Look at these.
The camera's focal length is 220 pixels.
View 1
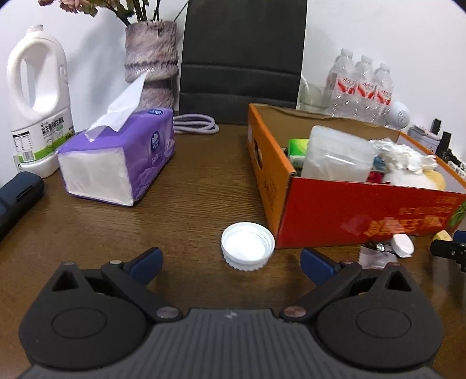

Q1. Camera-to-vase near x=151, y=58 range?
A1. 384 mm

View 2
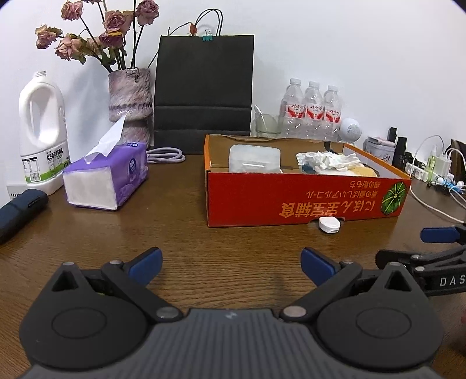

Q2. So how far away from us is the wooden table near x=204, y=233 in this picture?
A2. 254 mm

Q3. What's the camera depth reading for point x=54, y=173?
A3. 316 mm

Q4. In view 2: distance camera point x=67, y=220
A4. 253 mm

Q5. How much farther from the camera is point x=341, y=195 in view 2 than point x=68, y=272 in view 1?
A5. 189 mm

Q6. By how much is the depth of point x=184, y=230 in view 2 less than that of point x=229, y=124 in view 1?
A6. 194 mm

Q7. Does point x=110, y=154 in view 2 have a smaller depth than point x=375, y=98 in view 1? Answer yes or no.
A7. yes

